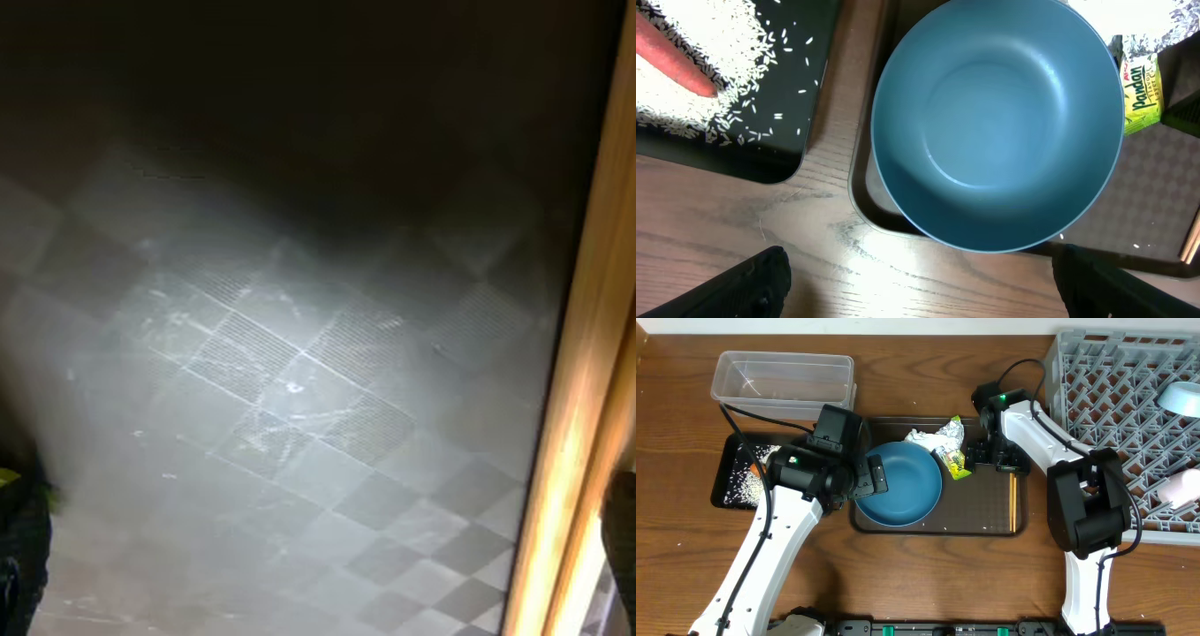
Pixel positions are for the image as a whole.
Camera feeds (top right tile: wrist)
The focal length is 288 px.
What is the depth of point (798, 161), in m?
0.255
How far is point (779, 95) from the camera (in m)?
0.243
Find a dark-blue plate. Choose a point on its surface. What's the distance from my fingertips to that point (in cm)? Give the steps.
Where the fingertips would meet: pixel (916, 261), depth ≈ 9.5 cm
Dark-blue plate: pixel (997, 123), depth ≈ 27.0 cm
Ahead = object depth - fingertip depth = 27.0 - 9.5 = 17.5 cm
Right of the fingertips ≈ 7.4 cm
Down from the fingertips ≈ -6.7 cm
Straight-line distance = √(ahead² + right² + down²) = √(17.5² + 7.4² + (-6.7)²) = 20.1 cm
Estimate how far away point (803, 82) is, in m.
0.244
